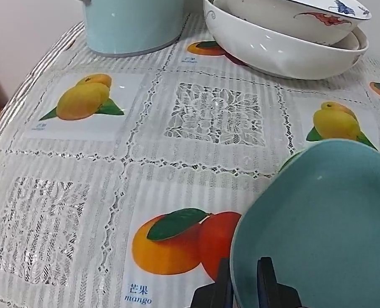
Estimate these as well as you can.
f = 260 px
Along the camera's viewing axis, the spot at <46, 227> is 6.2 inches out.
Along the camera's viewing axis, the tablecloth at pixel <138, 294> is 5.3 inches out.
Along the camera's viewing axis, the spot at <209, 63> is 10.8 inches out.
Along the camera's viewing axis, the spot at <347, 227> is 5.4 inches out.
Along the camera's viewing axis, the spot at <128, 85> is 9.7 inches out.
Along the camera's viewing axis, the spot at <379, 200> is 5.6 inches out.
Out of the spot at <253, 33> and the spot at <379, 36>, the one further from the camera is the spot at <379, 36>.
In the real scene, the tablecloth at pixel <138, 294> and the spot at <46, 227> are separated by 3.2 inches, point to point.
